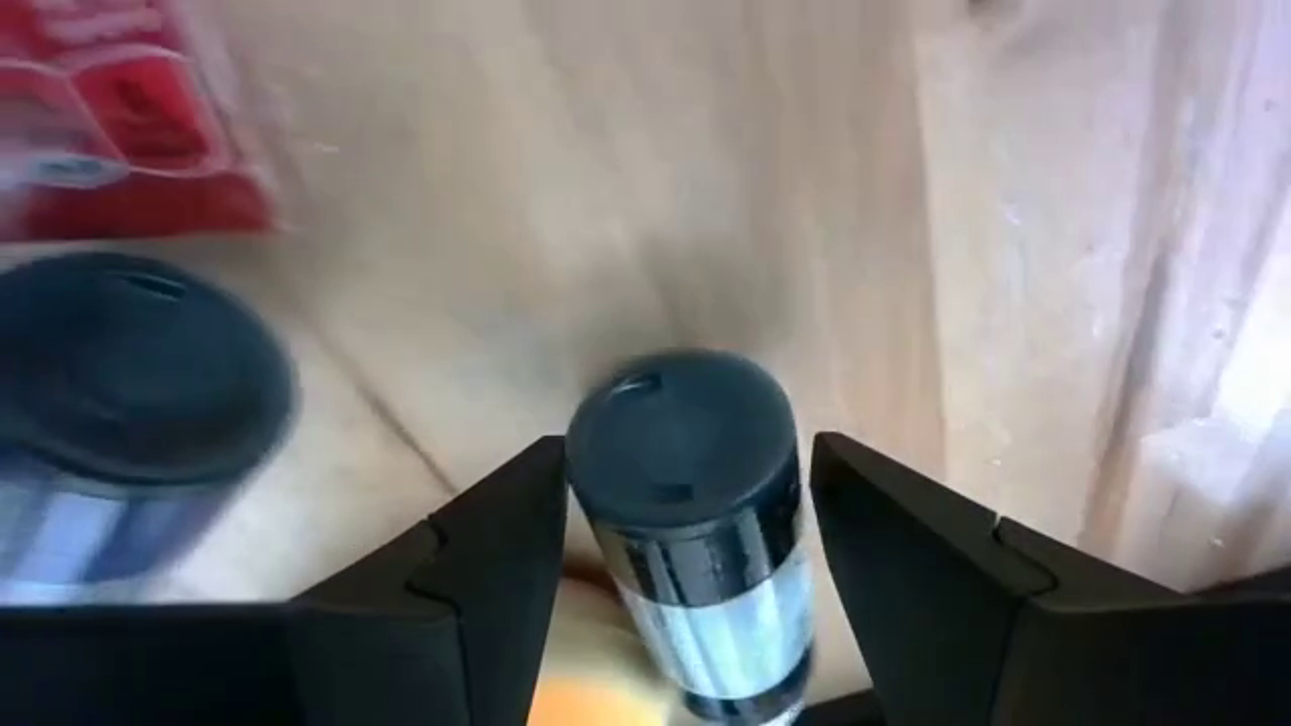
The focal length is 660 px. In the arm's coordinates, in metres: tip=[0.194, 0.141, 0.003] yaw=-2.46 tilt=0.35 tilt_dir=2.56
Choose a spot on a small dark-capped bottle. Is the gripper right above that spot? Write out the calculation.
Small dark-capped bottle: pixel (686, 525)
Going straight down, the gripper lands at: (705, 467)
Gap right in the image ~ -0.006 m
Gap up in the image ~ 0.010 m, after correcting for the viewing angle (in raw pixels, the point is below the landing spot)
Image right, in the arm's axes = (cos(yaw), sin(yaw)) = (cos(-2.46), sin(-2.46)) = (-0.777, -0.630)
Image up, in the arm's axes = (-sin(yaw), cos(yaw)) = (0.630, -0.777)
Move = gap right * image right + gap up * image up = -0.006 * (-0.777, -0.630) + 0.010 * (0.630, -0.777) = (0.011, -0.004) m
Goal = tip + move = (0.194, 0.141) + (0.011, -0.004) = (0.205, 0.137) m
Distance to move = sqrt(0.011**2 + (-0.004)**2) = 0.012 m
Lined up (within 0.02 m)? 0.012 < 0.02, so yes
